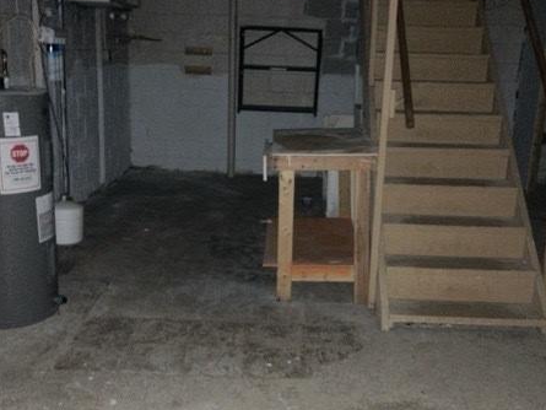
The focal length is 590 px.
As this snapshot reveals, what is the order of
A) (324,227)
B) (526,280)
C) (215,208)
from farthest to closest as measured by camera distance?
(215,208) → (324,227) → (526,280)

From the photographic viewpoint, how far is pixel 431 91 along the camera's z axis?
4.06 metres

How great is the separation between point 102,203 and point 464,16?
3.54 m

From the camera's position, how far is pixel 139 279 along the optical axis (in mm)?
3747

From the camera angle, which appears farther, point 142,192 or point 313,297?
point 142,192

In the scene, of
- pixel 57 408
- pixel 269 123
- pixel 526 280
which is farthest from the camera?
pixel 269 123

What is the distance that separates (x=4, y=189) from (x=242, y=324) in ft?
4.52

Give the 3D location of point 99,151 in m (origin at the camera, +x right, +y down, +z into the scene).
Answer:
(-1.75, -0.54, 5.95)

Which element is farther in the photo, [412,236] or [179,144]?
[179,144]

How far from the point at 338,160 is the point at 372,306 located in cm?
86

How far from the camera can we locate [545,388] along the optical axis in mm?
2638

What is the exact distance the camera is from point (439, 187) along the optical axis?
354 cm

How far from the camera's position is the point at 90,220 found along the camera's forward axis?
4961mm

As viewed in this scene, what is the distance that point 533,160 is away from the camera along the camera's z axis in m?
6.25

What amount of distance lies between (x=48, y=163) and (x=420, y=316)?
6.87ft

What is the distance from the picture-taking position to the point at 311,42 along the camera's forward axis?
6.72 m

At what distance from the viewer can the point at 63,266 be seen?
12.8ft

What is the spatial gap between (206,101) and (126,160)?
1178 millimetres

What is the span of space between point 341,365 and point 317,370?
13cm

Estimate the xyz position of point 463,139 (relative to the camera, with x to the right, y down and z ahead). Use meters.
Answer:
(1.25, -0.43, 3.88)

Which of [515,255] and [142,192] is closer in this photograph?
[515,255]

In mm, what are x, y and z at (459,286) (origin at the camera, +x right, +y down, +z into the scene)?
(1033, 451, 3279)

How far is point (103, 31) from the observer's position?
5.77m
